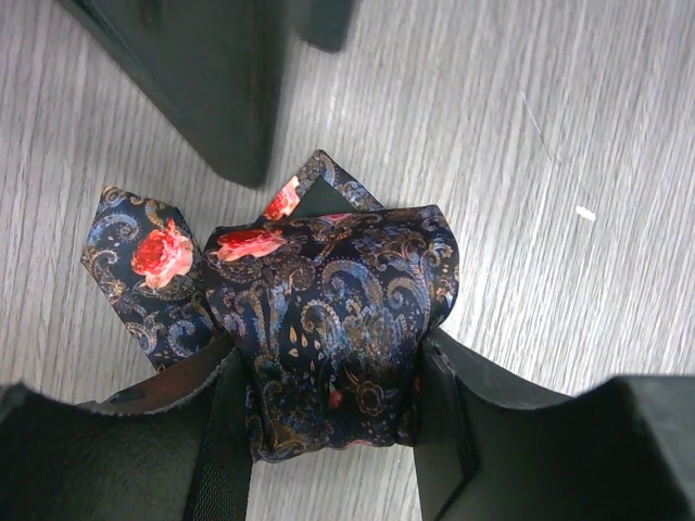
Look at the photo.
- checking depth order, point [339, 303] or point [39, 91] nearer the camera?
Options: point [39, 91] | point [339, 303]
- point [339, 303]
- checking depth order, point [464, 497] or point [303, 136] nearer the camera?
Options: point [464, 497] | point [303, 136]
- point [464, 497]
- checking depth order, point [204, 76] or point [300, 494] nearer the camera?
Options: point [300, 494] | point [204, 76]
- point [204, 76]
- Could you estimate how far point [301, 48] is from the camera?
Options: 9.8 cm | 33.6 cm | 22.3 cm | 14.8 cm
- 14.8 cm
- Straight-line distance, point [464, 497] to point [339, 303]?
Options: 2.7 cm | 8.5 cm | 4.8 cm
- 4.8 cm
- Estimate the real-world distance between point [301, 48] and point [39, 91].
Options: 8.9 cm | 4.2 cm | 2.0 cm
- 8.9 cm
